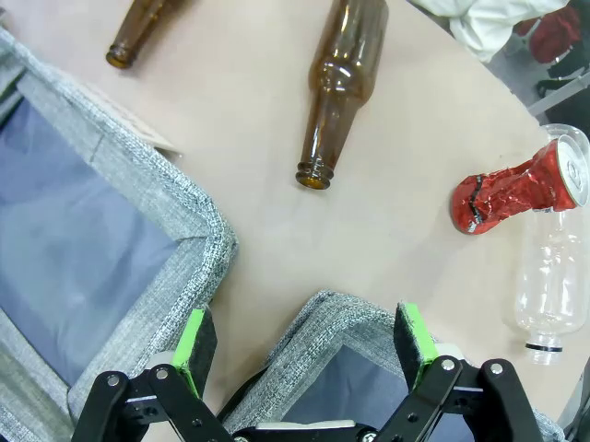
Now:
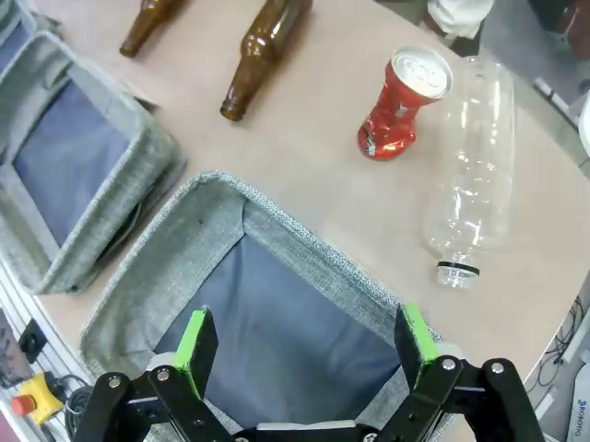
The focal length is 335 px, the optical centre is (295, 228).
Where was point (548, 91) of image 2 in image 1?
hidden
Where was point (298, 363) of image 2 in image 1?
out of view
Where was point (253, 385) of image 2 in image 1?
out of view
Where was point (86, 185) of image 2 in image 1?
[75, 279]
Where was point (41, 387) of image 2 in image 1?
out of view
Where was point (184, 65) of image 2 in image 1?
[210, 87]
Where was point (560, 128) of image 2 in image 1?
hidden
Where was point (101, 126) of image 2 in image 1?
[85, 180]
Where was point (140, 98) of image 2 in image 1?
[155, 142]
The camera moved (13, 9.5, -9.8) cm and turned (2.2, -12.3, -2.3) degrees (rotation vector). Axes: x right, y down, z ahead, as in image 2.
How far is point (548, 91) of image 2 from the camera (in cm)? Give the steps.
In image 1: hidden, so can't triangulate
Depth ~ 117.8 cm
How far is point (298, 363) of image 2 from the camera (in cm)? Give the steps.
In image 1: out of view, so can't triangulate
Depth ~ 30.4 cm
